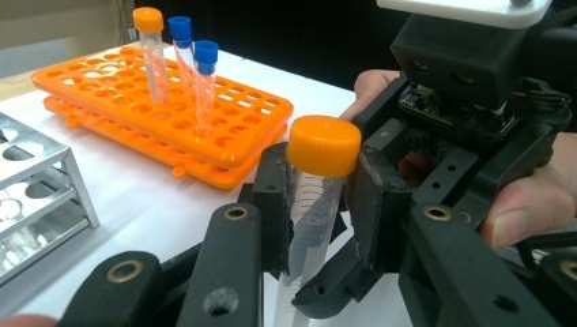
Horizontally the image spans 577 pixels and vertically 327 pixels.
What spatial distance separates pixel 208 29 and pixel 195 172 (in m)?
1.222

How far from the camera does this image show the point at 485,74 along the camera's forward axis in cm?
10.8

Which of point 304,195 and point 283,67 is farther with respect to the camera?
point 283,67

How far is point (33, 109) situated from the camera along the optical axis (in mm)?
328

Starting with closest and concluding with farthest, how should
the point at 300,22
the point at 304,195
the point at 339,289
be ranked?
the point at 304,195, the point at 339,289, the point at 300,22

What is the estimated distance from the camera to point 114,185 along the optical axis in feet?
0.850

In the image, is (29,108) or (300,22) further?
(300,22)

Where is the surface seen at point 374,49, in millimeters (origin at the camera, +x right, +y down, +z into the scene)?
(291, -383, 990)

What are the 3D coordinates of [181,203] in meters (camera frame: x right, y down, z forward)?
(-0.092, 0.034, 0.254)

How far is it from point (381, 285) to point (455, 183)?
0.134 metres

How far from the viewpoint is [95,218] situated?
220 millimetres

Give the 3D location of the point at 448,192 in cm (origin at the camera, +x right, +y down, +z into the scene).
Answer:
(6.2, 1.1, 11.3)

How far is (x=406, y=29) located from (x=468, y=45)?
0.095 feet

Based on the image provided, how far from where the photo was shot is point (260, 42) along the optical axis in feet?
3.925

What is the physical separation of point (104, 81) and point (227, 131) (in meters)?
0.156

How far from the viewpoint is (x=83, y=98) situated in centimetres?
27.3

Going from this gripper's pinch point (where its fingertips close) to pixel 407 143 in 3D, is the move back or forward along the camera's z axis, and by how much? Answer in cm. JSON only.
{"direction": "forward", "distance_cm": 4.0}

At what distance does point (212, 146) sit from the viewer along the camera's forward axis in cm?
24.2

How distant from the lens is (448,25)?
0.119 meters

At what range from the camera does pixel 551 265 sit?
58mm

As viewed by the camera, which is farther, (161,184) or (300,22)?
(300,22)

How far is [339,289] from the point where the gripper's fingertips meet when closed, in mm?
48

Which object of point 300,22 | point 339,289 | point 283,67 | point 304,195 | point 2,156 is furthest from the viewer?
point 283,67

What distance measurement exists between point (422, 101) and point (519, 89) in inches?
1.45

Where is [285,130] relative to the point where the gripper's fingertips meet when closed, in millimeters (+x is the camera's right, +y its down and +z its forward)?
(-13, -39, 217)

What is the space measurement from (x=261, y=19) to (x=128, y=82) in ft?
3.174

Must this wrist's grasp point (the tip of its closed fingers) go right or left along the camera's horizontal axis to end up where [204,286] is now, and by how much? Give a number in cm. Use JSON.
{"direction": "left", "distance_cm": 2.4}
